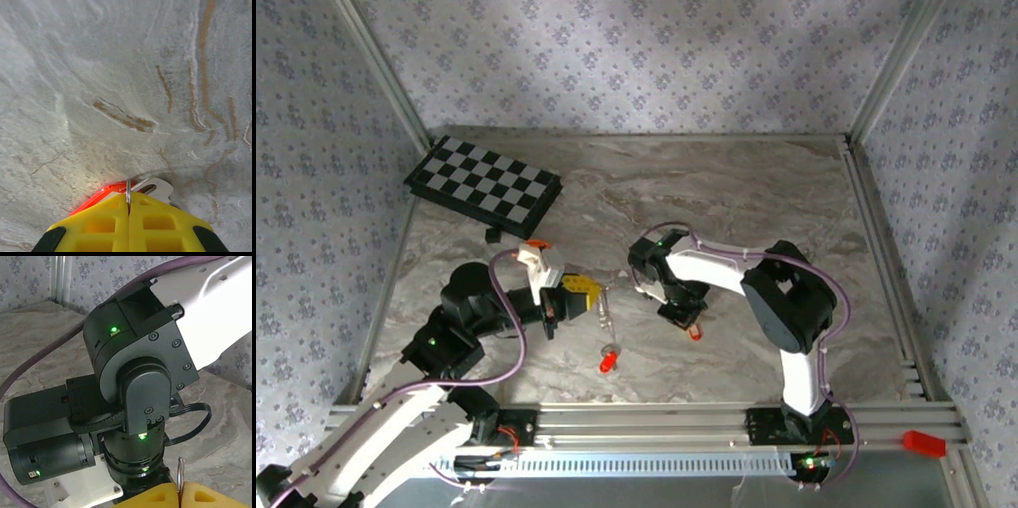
Given the spot at (157, 503) and the spot at (140, 277), return the one farther from the camera. Answer in a sentence. The spot at (140, 277) is further.
Quick one: how much further out is the spot at (72, 319) than the spot at (144, 485)? Tell me briefly. Just about 21 inches.
Distance of the spot at (225, 304) relative to the spot at (72, 319)? Tell me briefly. 27 inches
Please tell me whether the spot at (144, 374) or the spot at (197, 443) is farther from the camera. Tell me briefly. the spot at (197, 443)
For the log: distance between the spot at (157, 503) and the spot at (140, 277)? Tell me briefly. About 8 inches apart.
